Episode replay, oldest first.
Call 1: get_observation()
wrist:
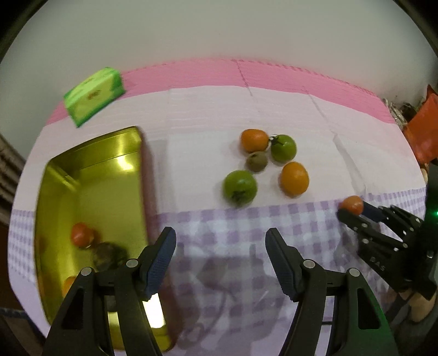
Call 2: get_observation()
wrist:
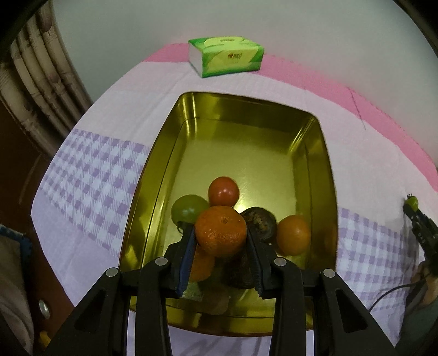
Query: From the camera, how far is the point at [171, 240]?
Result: The depth is 15 centimeters.
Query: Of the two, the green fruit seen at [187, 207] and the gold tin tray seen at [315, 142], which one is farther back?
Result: The gold tin tray is deeper.
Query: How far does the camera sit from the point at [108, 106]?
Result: Somewhere near 24 centimeters.
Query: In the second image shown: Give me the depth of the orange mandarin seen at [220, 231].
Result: That's 10 centimeters.
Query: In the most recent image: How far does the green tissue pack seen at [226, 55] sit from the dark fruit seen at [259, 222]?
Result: Just about 28 centimeters.
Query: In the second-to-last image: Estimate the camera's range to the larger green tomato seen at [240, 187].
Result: Somewhere near 16 centimeters.
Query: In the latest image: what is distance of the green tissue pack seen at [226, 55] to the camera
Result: Somewhere near 24 centimeters.
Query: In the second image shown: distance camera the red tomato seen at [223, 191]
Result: Looks like 15 centimeters.
